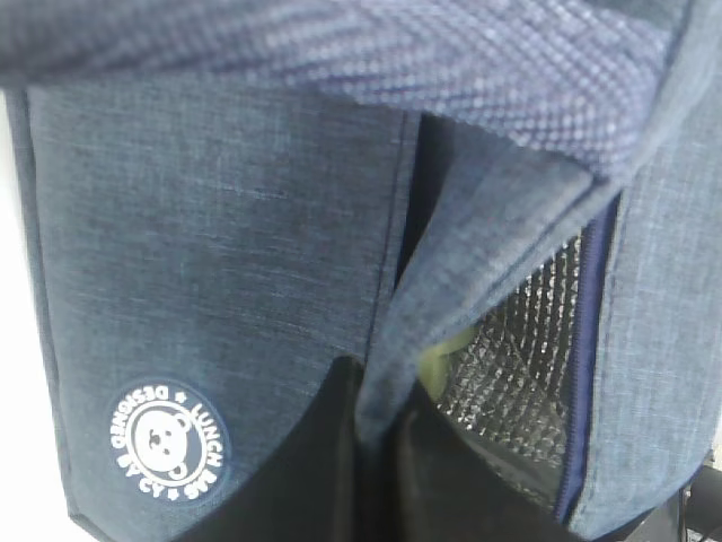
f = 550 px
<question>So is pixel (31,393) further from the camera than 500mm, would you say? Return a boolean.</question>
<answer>False</answer>
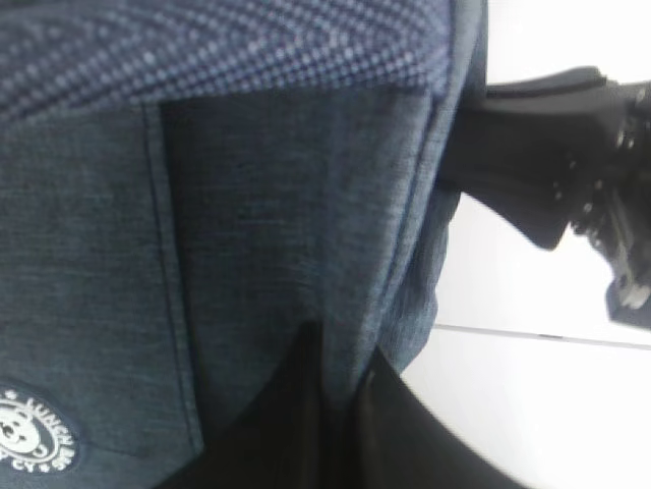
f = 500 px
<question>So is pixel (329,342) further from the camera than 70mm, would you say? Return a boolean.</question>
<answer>True</answer>
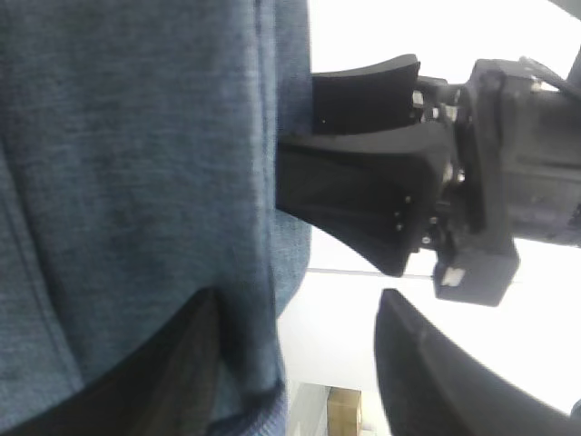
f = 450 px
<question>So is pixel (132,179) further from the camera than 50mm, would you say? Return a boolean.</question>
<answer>True</answer>
